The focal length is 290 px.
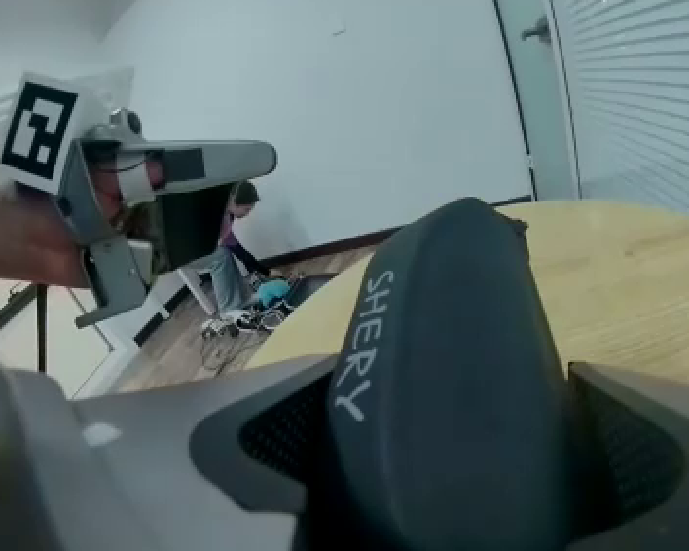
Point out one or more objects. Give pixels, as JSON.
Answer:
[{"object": "black glasses case", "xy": [442, 425]}]

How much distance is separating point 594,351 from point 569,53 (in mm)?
713

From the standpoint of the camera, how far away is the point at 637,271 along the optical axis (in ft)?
0.627

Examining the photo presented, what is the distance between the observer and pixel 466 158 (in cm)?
155.3

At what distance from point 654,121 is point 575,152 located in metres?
0.397

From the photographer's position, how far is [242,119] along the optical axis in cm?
199.0

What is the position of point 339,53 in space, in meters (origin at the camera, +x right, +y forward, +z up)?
(-0.117, 1.473, 1.265)

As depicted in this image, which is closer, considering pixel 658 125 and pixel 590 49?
pixel 658 125

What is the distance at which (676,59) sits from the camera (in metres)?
0.144

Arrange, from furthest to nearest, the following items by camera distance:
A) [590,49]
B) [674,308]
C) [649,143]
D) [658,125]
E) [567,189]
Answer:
[567,189]
[590,49]
[649,143]
[658,125]
[674,308]

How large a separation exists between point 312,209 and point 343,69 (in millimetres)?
1006

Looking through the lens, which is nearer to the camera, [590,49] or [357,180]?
[590,49]

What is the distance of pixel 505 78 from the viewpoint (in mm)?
1181

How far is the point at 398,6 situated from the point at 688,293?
1801 mm

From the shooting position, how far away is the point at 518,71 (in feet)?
3.300

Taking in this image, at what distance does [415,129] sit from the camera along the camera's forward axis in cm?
157.3

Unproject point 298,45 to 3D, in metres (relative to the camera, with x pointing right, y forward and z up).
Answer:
(-0.379, 1.534, 1.344)

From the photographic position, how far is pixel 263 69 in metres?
1.708
